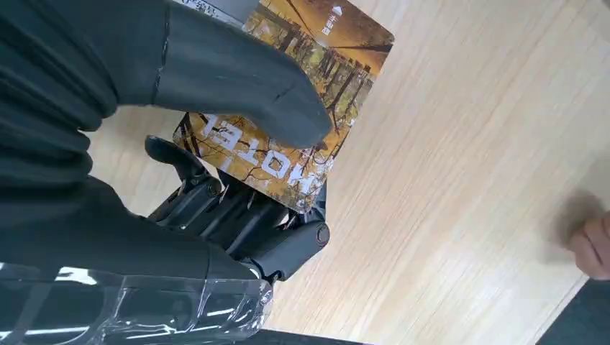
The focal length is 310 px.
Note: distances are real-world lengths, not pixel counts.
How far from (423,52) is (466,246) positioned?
19.5 centimetres

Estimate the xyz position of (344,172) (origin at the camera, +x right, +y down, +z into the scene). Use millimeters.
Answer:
(29, -2, 231)

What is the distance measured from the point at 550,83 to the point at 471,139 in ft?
0.275

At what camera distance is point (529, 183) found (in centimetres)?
29.9

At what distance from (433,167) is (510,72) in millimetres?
95

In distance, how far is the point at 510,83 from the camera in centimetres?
24.8

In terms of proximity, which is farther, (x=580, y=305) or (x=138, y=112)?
(x=580, y=305)

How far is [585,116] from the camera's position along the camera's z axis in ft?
0.939

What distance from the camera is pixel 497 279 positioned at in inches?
13.22

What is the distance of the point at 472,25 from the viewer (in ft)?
0.716

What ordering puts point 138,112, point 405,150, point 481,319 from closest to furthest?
point 138,112 < point 405,150 < point 481,319

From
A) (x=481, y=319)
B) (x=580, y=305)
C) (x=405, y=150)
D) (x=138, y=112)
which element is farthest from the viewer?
(x=580, y=305)

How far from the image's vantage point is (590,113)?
28.7 cm

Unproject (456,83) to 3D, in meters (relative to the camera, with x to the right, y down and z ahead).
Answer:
(0.114, -0.069, 0.233)

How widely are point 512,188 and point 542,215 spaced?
63mm

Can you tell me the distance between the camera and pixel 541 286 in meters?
0.363

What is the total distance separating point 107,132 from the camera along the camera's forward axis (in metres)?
0.175

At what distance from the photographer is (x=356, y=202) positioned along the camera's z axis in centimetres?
24.4

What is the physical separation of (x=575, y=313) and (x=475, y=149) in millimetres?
2598

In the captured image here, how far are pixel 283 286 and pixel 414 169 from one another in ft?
0.468

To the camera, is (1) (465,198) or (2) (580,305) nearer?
(1) (465,198)

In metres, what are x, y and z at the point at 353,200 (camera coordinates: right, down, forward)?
(0.037, 0.020, 0.243)
